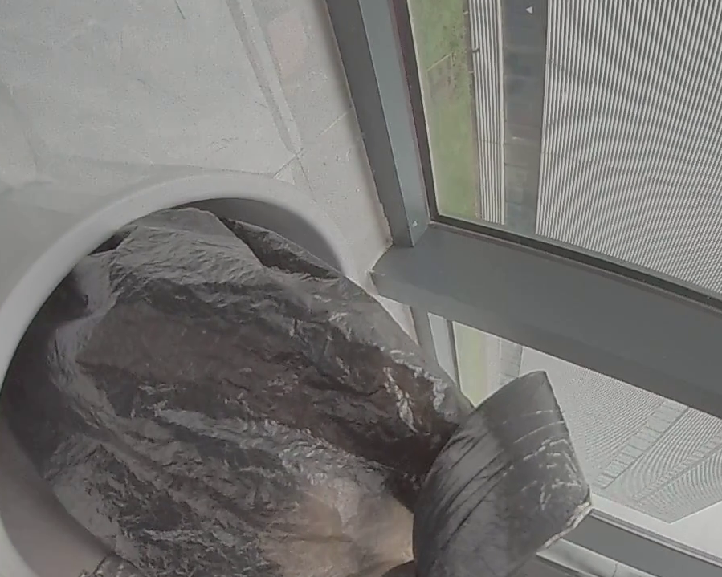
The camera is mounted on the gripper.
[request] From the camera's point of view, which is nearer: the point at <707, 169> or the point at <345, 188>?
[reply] the point at <707, 169>
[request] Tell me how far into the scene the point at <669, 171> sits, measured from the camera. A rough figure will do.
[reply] 45 centimeters
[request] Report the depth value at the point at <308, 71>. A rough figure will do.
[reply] 48 centimeters
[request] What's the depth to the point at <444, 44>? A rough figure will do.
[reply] 52 centimeters
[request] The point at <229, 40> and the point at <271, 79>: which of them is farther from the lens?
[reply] the point at <271, 79>
